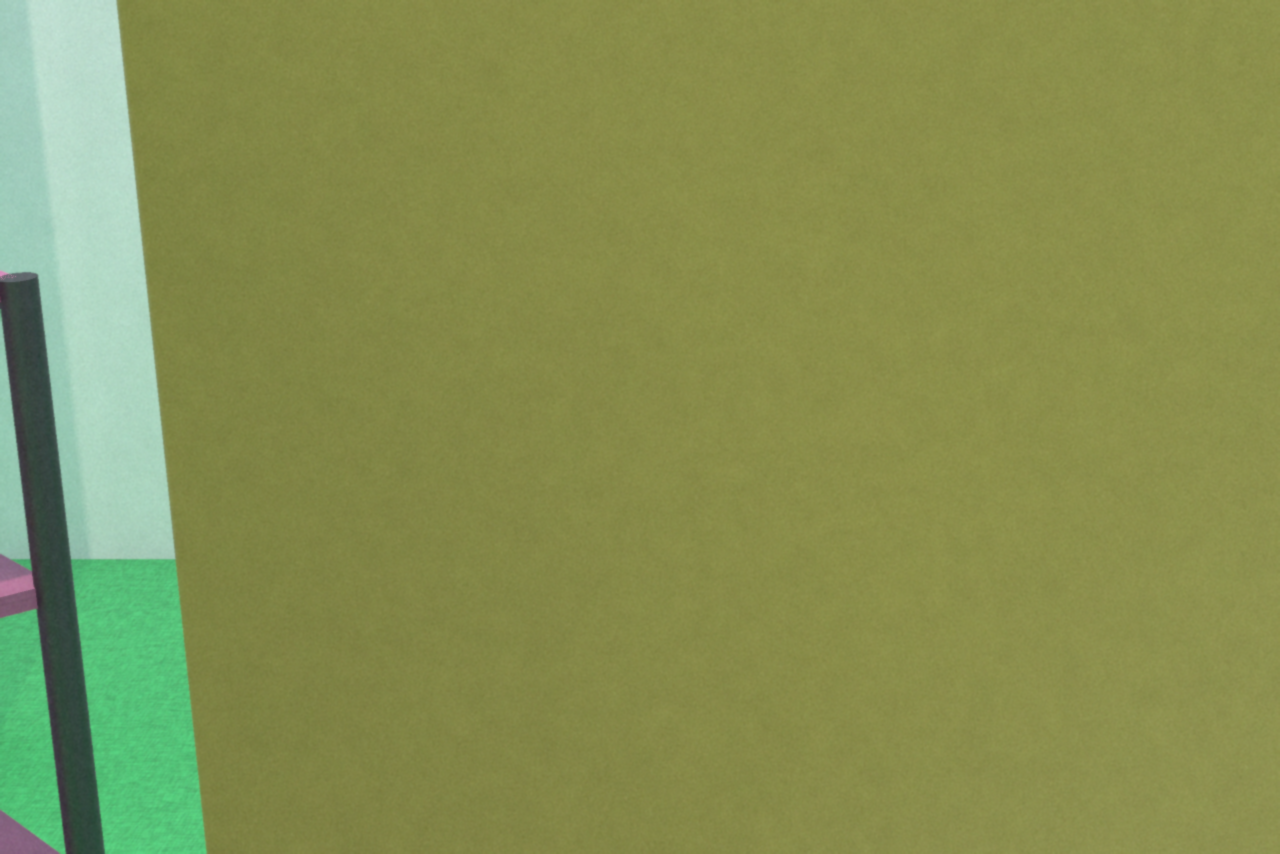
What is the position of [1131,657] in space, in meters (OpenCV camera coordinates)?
(0.034, 0.016, 0.216)

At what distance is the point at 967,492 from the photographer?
22.1cm

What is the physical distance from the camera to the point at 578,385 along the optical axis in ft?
0.79

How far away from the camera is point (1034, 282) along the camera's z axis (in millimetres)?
213

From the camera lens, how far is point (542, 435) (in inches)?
9.63

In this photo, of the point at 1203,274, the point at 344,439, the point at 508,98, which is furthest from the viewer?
the point at 344,439

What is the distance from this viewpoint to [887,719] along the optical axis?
23.1 centimetres

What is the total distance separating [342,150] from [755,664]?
2.11 inches

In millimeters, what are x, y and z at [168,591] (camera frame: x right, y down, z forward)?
(-491, 171, 3216)

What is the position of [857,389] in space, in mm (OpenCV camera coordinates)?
(16, -3, 225)

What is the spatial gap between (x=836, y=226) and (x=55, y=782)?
8.483 feet

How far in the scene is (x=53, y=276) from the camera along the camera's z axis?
324.9cm

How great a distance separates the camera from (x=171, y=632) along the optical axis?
309.3 cm

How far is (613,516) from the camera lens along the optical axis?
9.54 inches

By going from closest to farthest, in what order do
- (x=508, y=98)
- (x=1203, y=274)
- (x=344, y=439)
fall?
(x=1203, y=274) → (x=508, y=98) → (x=344, y=439)

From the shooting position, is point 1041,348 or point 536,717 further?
point 536,717

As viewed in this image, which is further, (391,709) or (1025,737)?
(391,709)

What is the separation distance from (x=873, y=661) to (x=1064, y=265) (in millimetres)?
36

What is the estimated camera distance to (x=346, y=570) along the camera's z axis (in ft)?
0.86

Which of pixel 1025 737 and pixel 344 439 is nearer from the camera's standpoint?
pixel 1025 737

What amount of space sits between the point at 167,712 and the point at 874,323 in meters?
2.71

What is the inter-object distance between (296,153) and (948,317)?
0.205ft

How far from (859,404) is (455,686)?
0.05 meters
